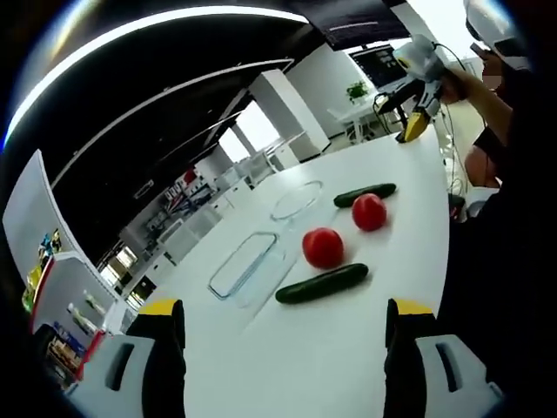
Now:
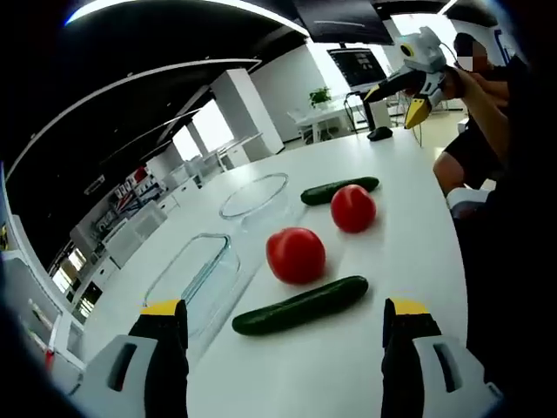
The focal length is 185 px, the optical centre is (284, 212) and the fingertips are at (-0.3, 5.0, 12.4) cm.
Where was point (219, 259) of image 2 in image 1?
[269, 251]
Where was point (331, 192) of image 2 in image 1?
[353, 199]
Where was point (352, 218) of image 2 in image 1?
[366, 220]
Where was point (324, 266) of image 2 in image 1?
[342, 256]
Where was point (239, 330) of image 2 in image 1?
[280, 300]
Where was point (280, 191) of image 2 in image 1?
[318, 196]
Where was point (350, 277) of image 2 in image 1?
[356, 263]
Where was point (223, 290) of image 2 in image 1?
[271, 274]
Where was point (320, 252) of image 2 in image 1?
[340, 246]
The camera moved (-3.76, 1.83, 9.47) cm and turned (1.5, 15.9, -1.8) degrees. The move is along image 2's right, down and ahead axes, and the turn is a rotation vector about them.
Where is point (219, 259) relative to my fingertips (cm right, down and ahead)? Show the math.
Same point in image 1: (269, 251)
Lens distortion: small
With the camera's turn undone = (269, 251) rotated by (-1.5, -15.9, 1.8) degrees = (213, 257)
Shift in x = 213 − 219 = -6 px, too small to triangulate
Estimated depth ≈ 24.9 cm
Right of the camera ≈ -9.4 cm
Down from the camera ≈ 6.8 cm
From the fingertips = (right, down, depth) − fingertips = (-9.4, 6.8, 24.9) − (-0.3, 5.0, 12.4) = (-9.1, 1.8, 12.5) cm
Between the fingers? no
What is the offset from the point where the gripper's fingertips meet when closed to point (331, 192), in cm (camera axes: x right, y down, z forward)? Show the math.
Same point in image 1: (353, 199)
Lens distortion: too large to triangulate
Estimated depth ≈ 33.5 cm
Right of the camera = (x − centre x) × depth / focal length = (331 − 284) × 33.5 / 185 = 8.5 cm
Down from the camera = (y − centre y) × depth / focal length = (192 − 212) × 33.5 / 185 = -3.6 cm
From the fingertips = (right, down, depth) − fingertips = (8.5, -3.6, 33.5) − (-0.3, 5.0, 12.4) = (8.8, -8.6, 21.1) cm
Between the fingers? no
